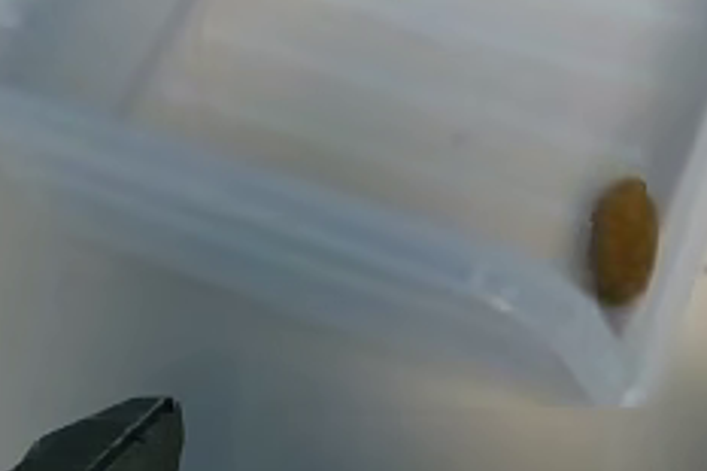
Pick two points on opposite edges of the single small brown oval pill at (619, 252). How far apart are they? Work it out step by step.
Physical size ≈ 1.7 cm
Endpoints: (613, 314), (627, 178)
Size in the image = √((627 − 613)² + (314 − 178)²) = 137 px
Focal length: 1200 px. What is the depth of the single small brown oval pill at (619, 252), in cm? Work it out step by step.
Distance from the camera = focal length × physical size ÷ size in the image = 1200 × 1.7 ÷ 137 = 14.9 cm
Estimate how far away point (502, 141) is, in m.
0.158
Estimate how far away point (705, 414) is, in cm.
13.9
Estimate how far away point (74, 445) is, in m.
0.107
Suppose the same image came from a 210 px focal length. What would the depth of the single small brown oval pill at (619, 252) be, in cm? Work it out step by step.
Distance from the camera = focal length × physical size ÷ size in the image = 210 × 1.7 ÷ 137 = 2.6 cm
